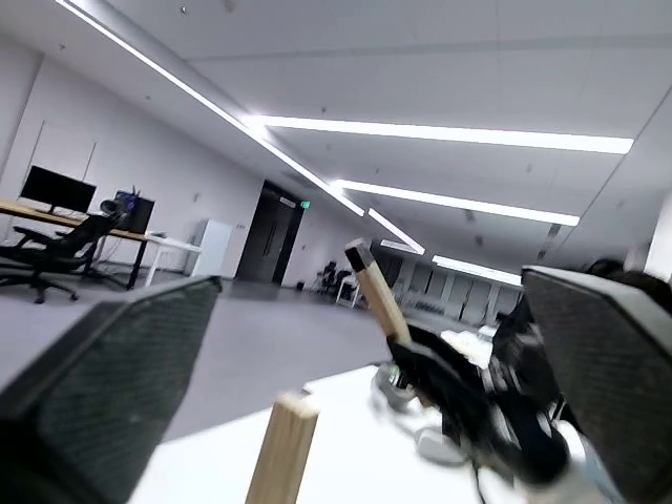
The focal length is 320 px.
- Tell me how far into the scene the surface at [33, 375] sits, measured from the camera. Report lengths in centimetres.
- 4.7 centimetres, roughly.
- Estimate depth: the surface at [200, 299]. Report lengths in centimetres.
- It's roughly 8.0 centimetres from the lens.
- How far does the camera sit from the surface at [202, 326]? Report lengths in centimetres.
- Approximately 8.2 centimetres.
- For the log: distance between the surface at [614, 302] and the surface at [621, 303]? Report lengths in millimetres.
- My estimate is 1 millimetre.
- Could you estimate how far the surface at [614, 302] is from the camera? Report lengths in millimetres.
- The camera is 60 millimetres from the surface at [614, 302].
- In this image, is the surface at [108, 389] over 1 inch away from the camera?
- yes
